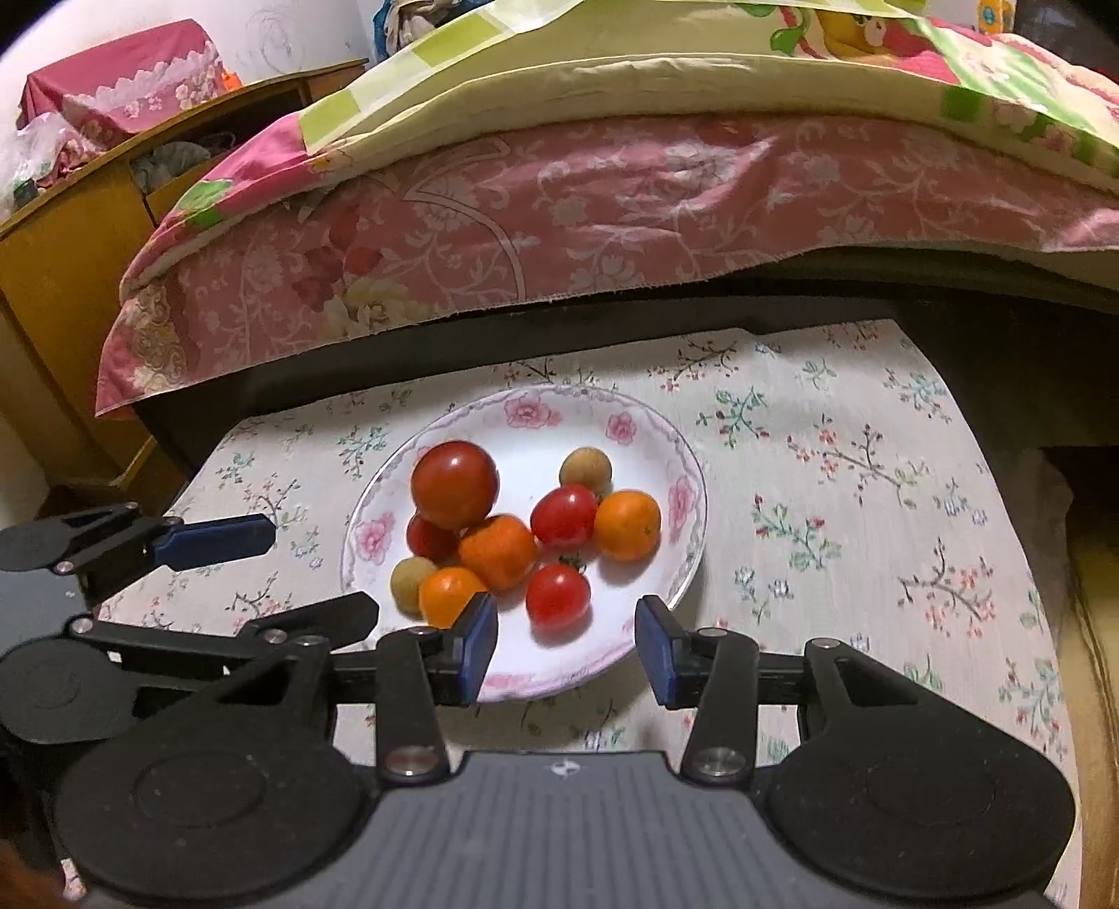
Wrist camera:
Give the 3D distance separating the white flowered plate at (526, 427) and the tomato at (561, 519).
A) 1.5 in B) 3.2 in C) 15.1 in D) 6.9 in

B)

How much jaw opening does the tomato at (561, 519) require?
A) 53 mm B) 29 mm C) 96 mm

B)

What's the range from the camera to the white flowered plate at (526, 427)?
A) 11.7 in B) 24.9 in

A)

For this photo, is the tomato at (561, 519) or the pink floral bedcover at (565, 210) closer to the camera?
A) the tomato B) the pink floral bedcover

A)

